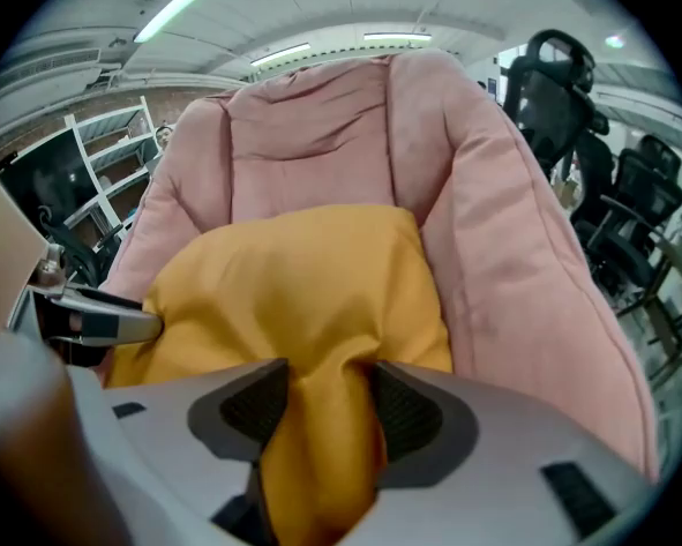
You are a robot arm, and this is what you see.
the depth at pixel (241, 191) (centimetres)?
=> 31.8 centimetres.
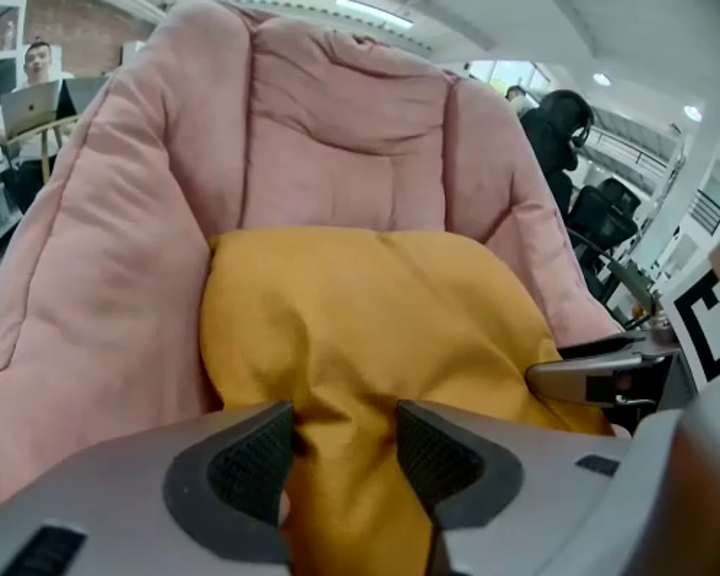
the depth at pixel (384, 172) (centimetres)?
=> 33.8 centimetres.
